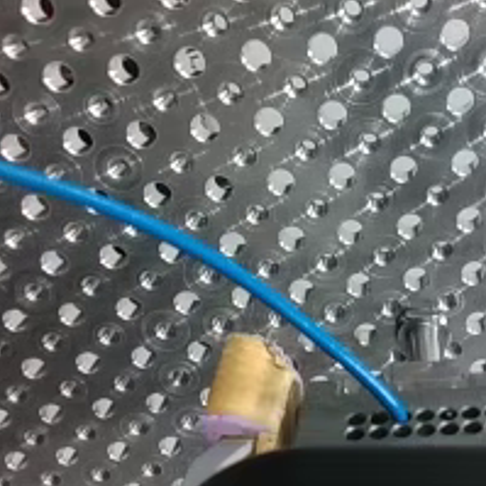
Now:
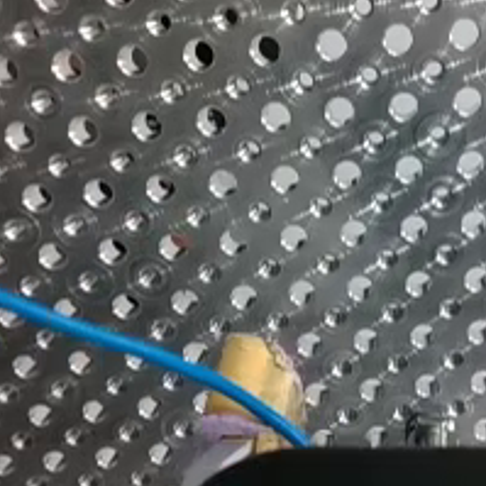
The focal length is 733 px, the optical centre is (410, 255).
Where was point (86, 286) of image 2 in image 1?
[72, 236]
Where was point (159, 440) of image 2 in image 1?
[156, 390]
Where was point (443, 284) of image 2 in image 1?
[435, 225]
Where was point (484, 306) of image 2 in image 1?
[478, 246]
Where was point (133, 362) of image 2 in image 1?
[124, 312]
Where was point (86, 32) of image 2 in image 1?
out of view
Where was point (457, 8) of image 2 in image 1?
out of view
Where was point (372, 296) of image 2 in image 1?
[363, 239]
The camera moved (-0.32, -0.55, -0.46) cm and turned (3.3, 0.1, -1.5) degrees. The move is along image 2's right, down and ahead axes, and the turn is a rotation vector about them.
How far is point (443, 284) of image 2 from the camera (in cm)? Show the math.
Same point in image 1: (435, 225)
Lens distortion: small
Without the rotation = (435, 225) rotated by (-3.3, -0.1, 1.5) degrees = (434, 268)
Disparity in y = 268 - 284 = -16 px
Pixels from centre = 268 - 255 = 13 px
Depth = (focal length * move down - pixels from centre * move ahead) / disparity = (733 * (-0.55) - 13 * (-0.46)) / (-16) = (-403.15 - (-5.98)) / (-16) = -397.17 / (-16) = 24.8 cm
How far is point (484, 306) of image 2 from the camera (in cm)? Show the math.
Same point in image 1: (478, 246)
Lens distortion: small
Without the rotation = (478, 246) rotated by (-3.3, -0.1, 1.5) degrees = (476, 290)
Disparity in y = 290 - 306 = -16 px
Pixels from centre = 290 - 255 = 35 px
Depth = (focal length * move down - pixels from centre * move ahead) / disparity = (733 * (-0.55) - 35 * (-0.46)) / (-16) = (-403.15 - (-16.1)) / (-16) = -387.05 / (-16) = 24.2 cm
